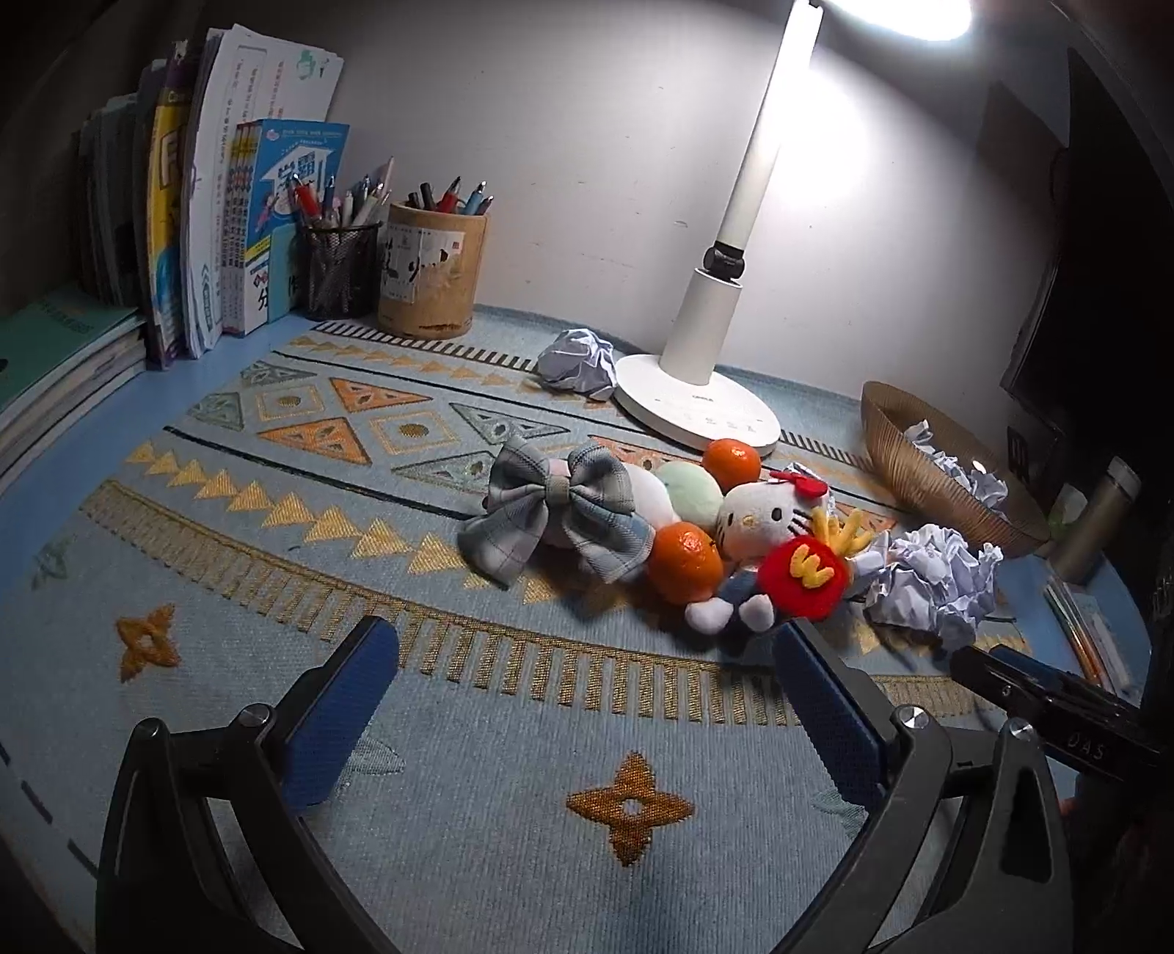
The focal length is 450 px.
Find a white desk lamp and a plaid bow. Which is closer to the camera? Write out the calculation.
White desk lamp: pixel (674, 392), depth ~ 37.0 cm
Plaid bow: pixel (593, 505), depth ~ 19.1 cm
Comparison: 19.1 < 37.0
Closer to the camera: plaid bow
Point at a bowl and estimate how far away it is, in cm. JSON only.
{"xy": [907, 461], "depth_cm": 30.2}
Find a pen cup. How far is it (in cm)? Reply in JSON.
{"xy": [430, 269], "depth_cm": 34.0}
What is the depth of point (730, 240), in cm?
32.5
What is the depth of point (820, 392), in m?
0.467
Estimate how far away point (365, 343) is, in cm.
35.3
